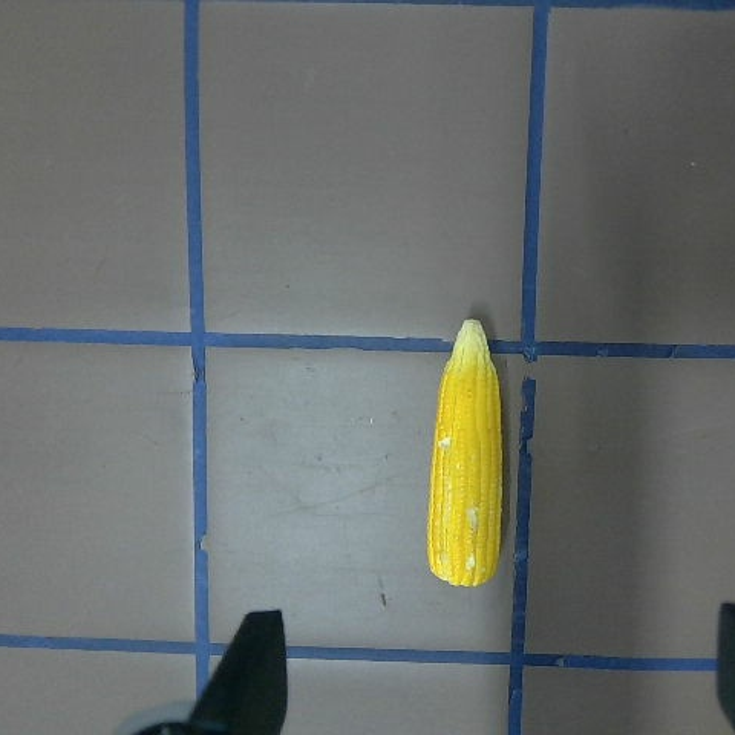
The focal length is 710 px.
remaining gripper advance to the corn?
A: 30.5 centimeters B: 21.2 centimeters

A

